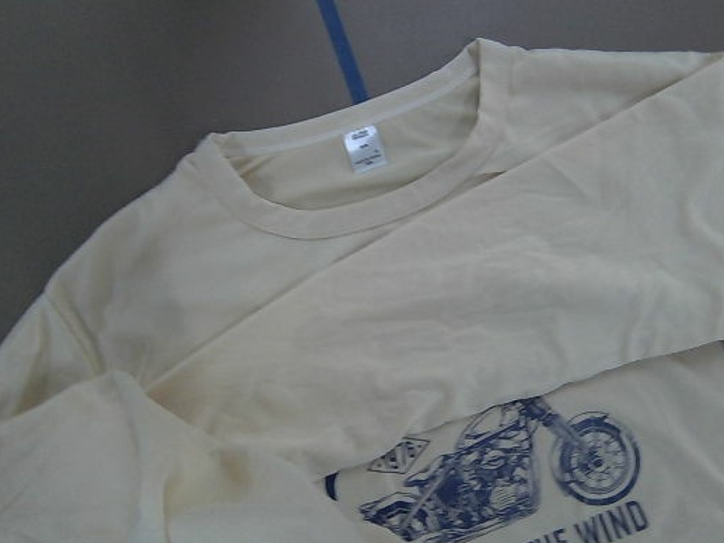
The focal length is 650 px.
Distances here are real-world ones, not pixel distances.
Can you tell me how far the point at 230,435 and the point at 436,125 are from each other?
0.747 ft

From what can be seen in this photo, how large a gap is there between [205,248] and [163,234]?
0.089 feet

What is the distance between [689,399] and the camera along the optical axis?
1.273ft

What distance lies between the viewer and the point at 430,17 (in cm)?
40.7

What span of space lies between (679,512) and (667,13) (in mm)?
306

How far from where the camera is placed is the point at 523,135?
1.314 feet

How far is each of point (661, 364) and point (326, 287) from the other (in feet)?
0.683

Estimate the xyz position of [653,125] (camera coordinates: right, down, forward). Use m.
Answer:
(0.180, -0.090, 0.398)

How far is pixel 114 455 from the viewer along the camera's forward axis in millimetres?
308

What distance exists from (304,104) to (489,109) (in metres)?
0.115

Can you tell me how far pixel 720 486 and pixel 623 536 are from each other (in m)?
0.065

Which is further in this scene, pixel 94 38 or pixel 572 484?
pixel 94 38

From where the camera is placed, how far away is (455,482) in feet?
1.277

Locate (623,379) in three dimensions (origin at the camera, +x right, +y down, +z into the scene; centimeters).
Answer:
(15.8, 6.6, 39.0)

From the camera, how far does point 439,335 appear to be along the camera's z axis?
395 mm

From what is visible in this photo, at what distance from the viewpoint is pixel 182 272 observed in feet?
1.317

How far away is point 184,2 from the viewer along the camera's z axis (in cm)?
41.2

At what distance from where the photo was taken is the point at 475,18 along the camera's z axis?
0.406 metres

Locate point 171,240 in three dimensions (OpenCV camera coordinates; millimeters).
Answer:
(-117, -19, 402)
